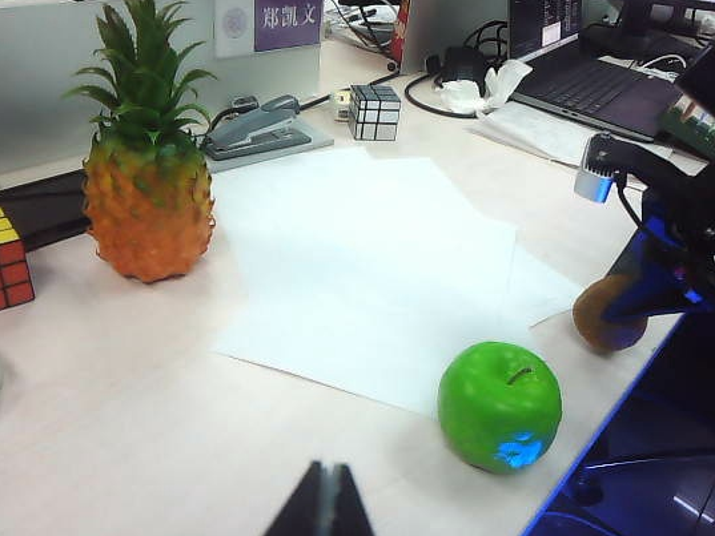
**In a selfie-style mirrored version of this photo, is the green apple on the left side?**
yes

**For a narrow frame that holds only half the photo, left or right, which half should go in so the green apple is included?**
right

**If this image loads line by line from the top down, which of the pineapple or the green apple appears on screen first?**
the pineapple

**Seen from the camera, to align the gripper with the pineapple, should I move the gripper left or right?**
left

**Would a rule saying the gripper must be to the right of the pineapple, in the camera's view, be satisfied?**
yes

